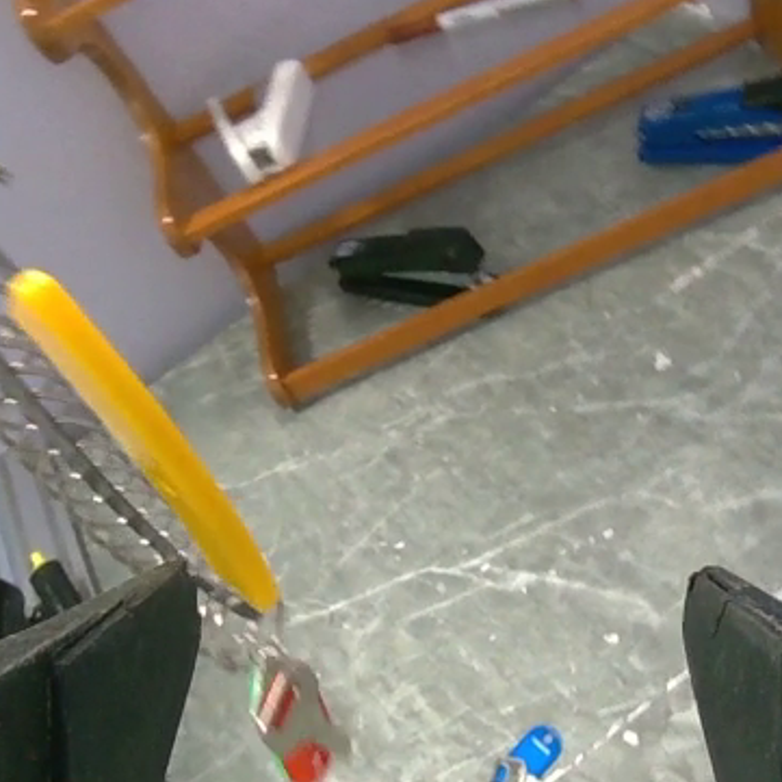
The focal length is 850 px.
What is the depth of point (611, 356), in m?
0.614
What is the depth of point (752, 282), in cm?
60.6
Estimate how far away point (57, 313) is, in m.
0.126
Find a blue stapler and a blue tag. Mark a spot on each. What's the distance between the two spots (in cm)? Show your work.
Blue stapler: pixel (724, 126), depth ≈ 64.5 cm
Blue tag: pixel (540, 744), depth ≈ 48.8 cm
Gap in the image plane ≈ 44.6 cm
Depth gap = 64.5 − 48.8 = 15.7 cm
Total distance = √(gap in the image plane² + depth gap²) = √(44.6² + 15.7²) = 47.3 cm
